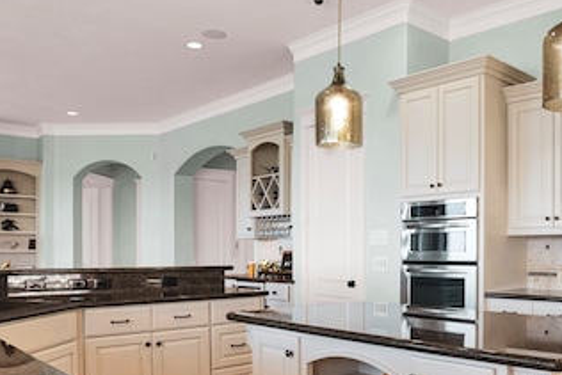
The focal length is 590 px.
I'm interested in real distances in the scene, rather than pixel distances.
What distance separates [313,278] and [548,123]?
224 centimetres

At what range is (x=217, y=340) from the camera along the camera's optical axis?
4.09 meters

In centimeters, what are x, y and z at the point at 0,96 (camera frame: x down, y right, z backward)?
(-101, -315, -770)

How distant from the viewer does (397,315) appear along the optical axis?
8.08 ft

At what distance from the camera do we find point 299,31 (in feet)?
16.7

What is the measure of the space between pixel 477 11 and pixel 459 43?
288mm

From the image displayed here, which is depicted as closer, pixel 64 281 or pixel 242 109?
pixel 64 281

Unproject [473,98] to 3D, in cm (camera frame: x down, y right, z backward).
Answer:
(-60, 130, -384)

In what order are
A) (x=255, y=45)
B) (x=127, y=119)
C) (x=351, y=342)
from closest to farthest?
(x=351, y=342)
(x=255, y=45)
(x=127, y=119)

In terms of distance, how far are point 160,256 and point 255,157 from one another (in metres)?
2.51

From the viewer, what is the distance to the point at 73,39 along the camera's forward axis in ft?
18.6

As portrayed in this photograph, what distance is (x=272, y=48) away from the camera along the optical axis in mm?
5580

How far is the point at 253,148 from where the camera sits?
6.60 meters

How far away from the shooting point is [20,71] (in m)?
6.67

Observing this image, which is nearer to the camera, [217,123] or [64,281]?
[64,281]

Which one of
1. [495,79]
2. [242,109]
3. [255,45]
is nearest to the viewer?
[495,79]

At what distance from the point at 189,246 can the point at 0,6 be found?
4.06 m

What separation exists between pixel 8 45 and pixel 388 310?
4643 mm

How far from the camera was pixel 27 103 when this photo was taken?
7977mm

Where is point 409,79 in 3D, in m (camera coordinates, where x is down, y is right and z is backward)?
(-0.77, 0.93, -4.18)

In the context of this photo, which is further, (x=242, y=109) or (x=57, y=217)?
(x=57, y=217)

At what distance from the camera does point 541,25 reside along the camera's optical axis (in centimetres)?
407

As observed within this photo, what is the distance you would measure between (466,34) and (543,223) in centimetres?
170
